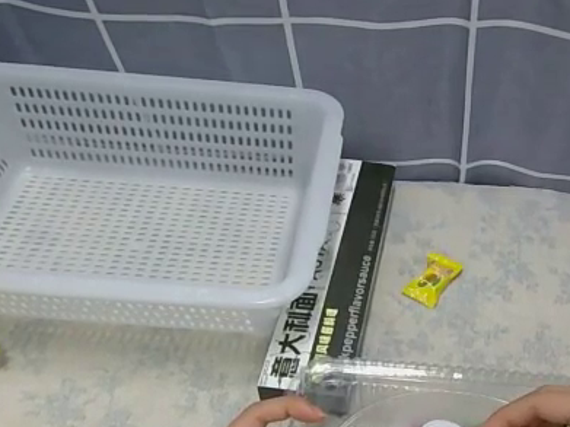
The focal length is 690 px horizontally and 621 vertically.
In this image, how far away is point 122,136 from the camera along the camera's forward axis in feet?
2.262

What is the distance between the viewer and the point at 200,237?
64.8 centimetres

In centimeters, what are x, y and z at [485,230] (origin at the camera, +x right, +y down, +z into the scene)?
(19.0, 1.6, 63.6)

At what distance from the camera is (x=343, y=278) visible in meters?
0.559

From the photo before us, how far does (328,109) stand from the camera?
24.27 inches

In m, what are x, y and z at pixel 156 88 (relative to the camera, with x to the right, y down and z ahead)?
(-0.110, -0.122, 0.668)

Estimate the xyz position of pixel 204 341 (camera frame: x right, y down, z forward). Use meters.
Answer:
(-0.063, 0.115, 0.567)

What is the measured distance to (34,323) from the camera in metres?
0.590

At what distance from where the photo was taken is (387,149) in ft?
2.242

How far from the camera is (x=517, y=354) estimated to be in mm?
530

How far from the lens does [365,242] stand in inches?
23.07

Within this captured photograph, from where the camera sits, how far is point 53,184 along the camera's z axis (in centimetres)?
70.6
